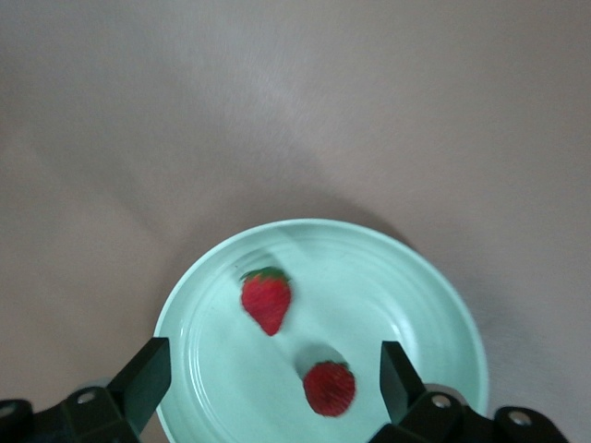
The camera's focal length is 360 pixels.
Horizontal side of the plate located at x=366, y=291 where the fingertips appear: left
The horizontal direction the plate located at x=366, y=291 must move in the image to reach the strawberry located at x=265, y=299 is left.
